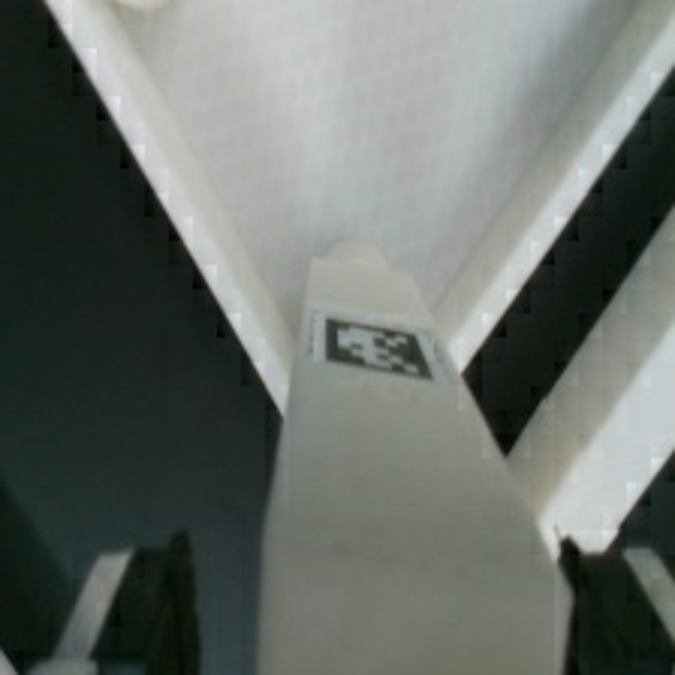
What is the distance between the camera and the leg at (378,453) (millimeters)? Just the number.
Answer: 65
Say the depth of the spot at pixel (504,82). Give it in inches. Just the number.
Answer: 6
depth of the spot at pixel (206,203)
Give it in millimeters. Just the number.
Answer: 156
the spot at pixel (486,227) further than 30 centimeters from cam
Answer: no
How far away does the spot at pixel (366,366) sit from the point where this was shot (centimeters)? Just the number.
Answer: 9
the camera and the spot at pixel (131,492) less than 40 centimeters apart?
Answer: yes
